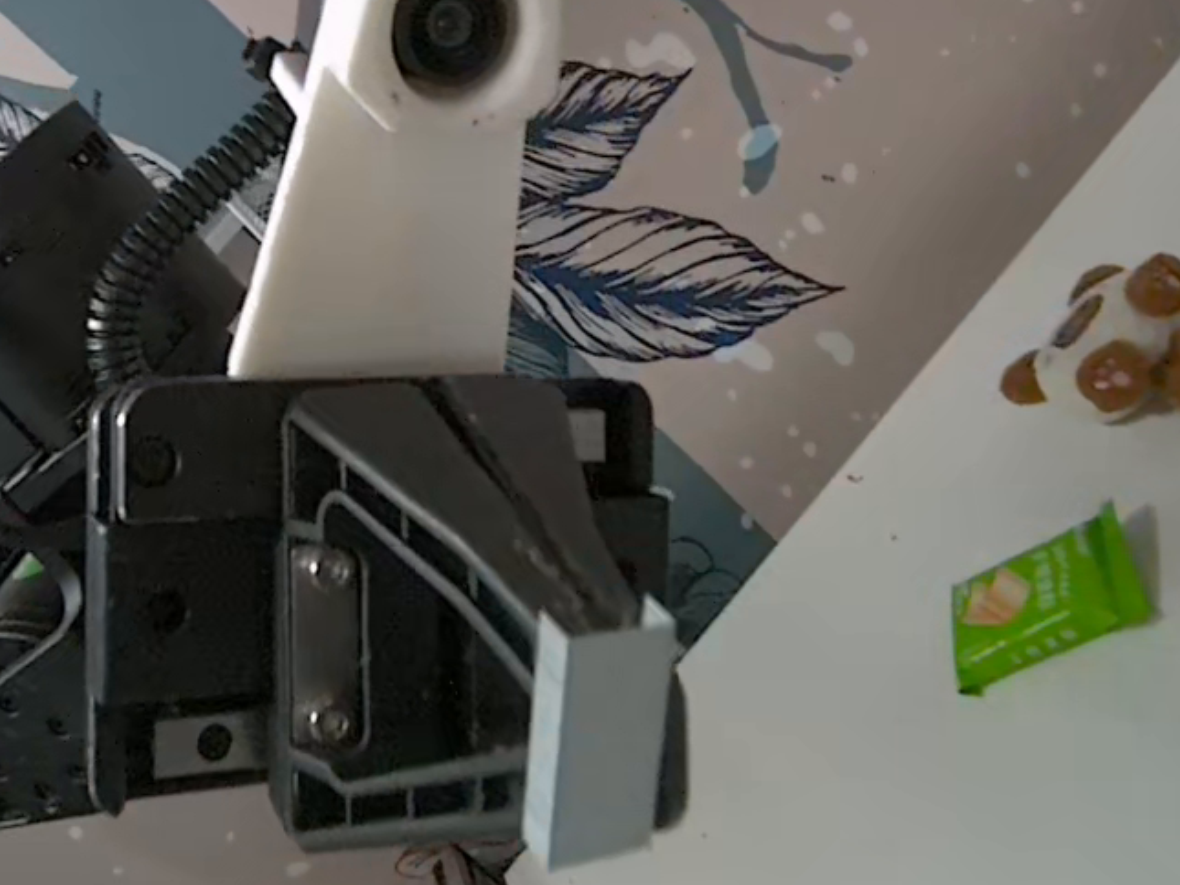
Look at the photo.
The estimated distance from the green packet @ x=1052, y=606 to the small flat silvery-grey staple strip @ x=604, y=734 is forty-four centimetres.
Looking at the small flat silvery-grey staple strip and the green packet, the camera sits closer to the small flat silvery-grey staple strip.
